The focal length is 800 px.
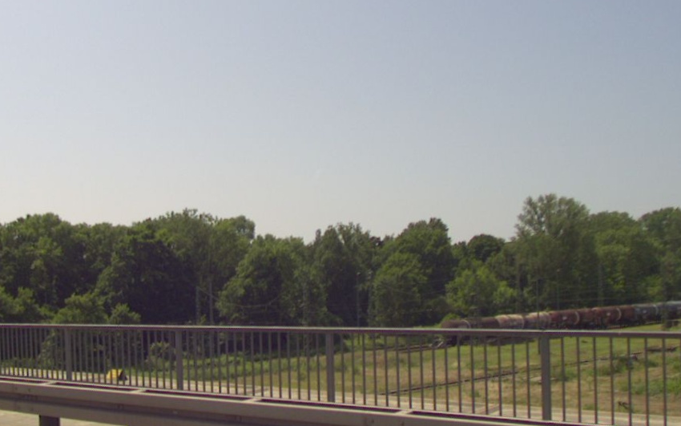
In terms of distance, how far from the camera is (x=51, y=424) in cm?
881

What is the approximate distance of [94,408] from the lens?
6859mm

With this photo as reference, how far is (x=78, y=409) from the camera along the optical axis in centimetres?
692

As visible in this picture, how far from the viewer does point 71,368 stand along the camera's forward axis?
11305 millimetres

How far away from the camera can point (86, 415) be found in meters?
6.87

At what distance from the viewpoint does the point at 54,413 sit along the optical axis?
7116 mm

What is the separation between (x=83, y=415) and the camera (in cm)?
690

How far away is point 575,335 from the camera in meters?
7.85

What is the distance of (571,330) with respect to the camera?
7.91 meters
